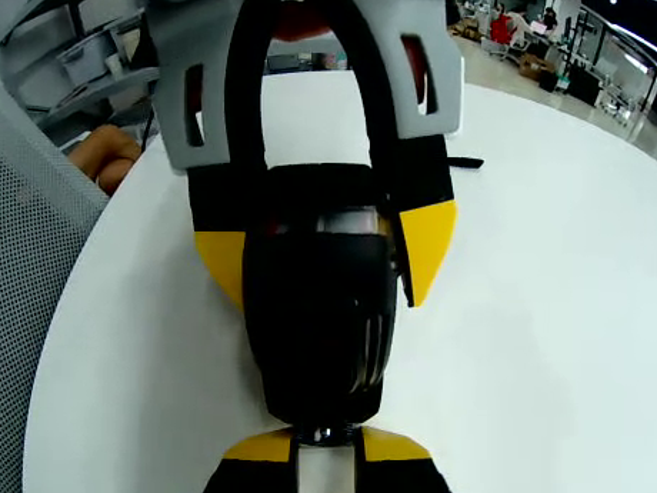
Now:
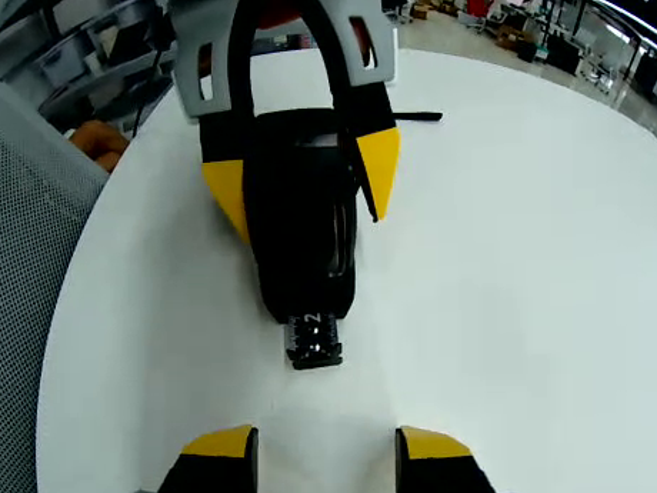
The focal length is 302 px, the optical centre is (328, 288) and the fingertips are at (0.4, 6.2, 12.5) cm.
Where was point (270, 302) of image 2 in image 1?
[274, 409]
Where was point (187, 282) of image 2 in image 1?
[186, 338]
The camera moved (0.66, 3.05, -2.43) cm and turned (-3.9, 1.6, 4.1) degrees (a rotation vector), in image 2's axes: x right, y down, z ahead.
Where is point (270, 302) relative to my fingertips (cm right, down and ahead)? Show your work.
In image 1: (274, 409)
Lens distortion: small
Without the rotation = (274, 409) rotated by (3.9, -1.6, -4.1) degrees = (275, 390)
Disparity in y = 390 − 302 = 88 px
Pixels from centre = 390 − 288 = 102 px
Depth = (focal length × move down − pixels from centre × move ahead) / disparity = (302 × 3.05 − 102 × (-2.43)) / 88 = (921.1 − (-247.86)) / 88 = 1168.96 / 88 = 13.3 cm
Right of the camera = (x − centre x) × depth / focal length = (270 − 328) × 13.3 / 302 = -2.6 cm
Down from the camera = (y − centre y) × depth / focal length = (302 − 288) × 13.3 / 302 = 0.6 cm
From the fingertips = (right, down, depth) − fingertips = (-2.6, 0.6, 13.3) − (0.4, 6.2, 12.5) = (-3.0, -5.6, 0.8) cm
Between the fingers? no
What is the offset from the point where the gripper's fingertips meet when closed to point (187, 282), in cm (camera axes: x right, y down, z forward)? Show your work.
In image 1: (186, 338)
Lens distortion: too large to triangulate
Depth by eye ≈ 17.0 cm
Right of the camera ≈ -8.6 cm
Down from the camera ≈ -0.4 cm
From the fingertips = (right, down, depth) − fingertips = (-8.6, -0.4, 17.0) − (0.4, 6.2, 12.5) = (-9.0, -6.6, 4.5) cm
Between the fingers? no
